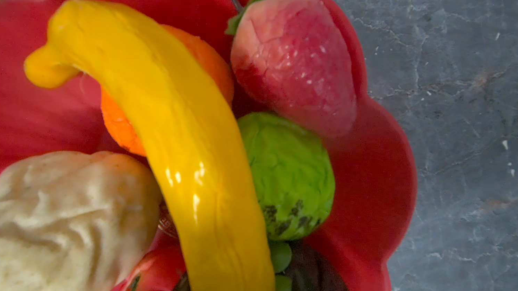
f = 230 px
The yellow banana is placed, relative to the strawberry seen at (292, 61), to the left in this shot.
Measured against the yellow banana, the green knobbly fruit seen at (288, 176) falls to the right in the image.
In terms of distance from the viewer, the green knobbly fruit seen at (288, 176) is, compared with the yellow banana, farther.
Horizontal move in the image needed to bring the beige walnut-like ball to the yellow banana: right.
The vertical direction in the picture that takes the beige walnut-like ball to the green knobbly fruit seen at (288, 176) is up.
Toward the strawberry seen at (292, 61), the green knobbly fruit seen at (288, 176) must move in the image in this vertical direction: up.
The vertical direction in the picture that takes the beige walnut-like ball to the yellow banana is up.
